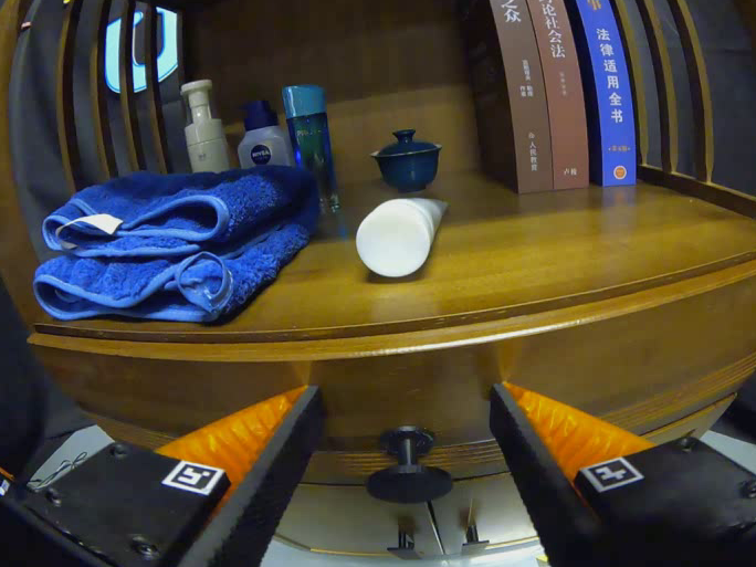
<question>Verify: width of the white tube at <399, 235> > 5.6 centimeters?
(A) Yes (B) No</question>
<answer>(B)</answer>
<question>Figure out whether the small white-and-blue bottle at <262, 139> or the folded blue towel at <171, 244> is nearer the camera.
(A) the folded blue towel (B) the small white-and-blue bottle</question>
<answer>(A)</answer>
<question>Camera-to-dark blue lidded cup at <407, 159> range?
(A) 16.0 centimeters (B) 34.2 centimeters</question>
<answer>(B)</answer>
<question>What distance separates the countertop at <553, 255> from the tall teal bottle at <310, 139>?
(A) 36.8 centimeters (B) 24.9 centimeters</question>
<answer>(B)</answer>
